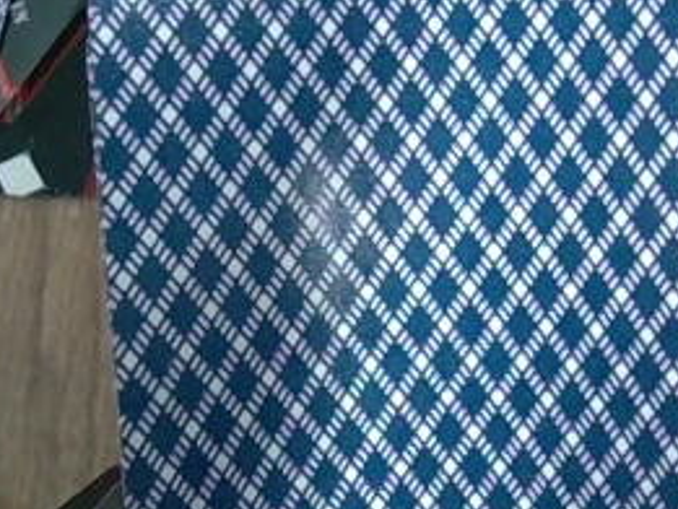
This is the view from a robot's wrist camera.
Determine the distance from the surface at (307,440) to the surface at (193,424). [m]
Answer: 0.009 m
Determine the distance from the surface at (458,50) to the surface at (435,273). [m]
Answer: 0.016 m
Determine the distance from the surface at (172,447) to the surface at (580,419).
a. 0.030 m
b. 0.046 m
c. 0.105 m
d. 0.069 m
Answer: a.
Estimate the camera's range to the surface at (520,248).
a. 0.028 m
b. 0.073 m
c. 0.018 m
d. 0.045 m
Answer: b.
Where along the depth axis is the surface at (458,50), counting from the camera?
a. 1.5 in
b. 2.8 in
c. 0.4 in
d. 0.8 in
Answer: b.
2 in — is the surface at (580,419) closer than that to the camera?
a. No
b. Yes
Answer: a.
